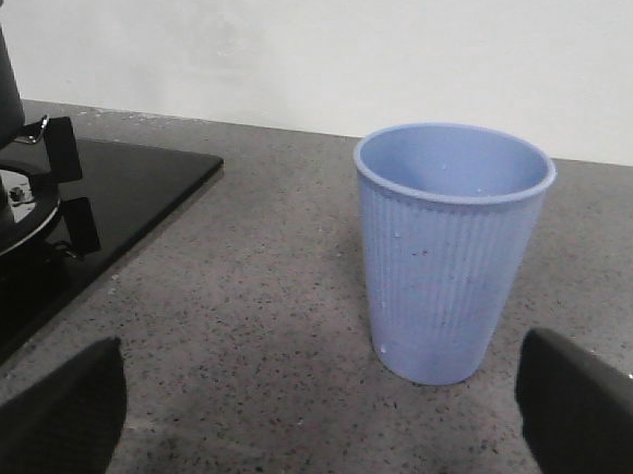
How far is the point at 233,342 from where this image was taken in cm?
28.0

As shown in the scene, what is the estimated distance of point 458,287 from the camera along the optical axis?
20.9cm

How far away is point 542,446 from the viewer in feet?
0.352

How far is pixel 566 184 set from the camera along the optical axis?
17.07 inches

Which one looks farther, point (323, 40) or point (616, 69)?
point (323, 40)

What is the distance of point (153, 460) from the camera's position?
0.222 meters

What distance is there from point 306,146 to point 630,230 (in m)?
0.277

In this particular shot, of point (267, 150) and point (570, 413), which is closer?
point (570, 413)

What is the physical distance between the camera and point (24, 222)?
35.8cm

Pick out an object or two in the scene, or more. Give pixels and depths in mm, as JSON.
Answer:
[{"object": "light blue ribbed cup", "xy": [453, 251], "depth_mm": 198}]

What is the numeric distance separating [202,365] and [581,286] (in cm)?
22.6

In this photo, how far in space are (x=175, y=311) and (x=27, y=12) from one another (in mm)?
454

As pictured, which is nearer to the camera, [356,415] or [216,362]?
[356,415]

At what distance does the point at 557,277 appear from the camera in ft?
1.085

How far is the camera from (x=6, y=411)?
0.085m

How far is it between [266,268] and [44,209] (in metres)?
0.164

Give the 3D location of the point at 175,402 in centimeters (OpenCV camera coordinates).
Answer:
(-6.4, 7.5, 24.7)

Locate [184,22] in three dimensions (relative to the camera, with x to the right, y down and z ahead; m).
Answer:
(-0.129, -0.211, 0.527)
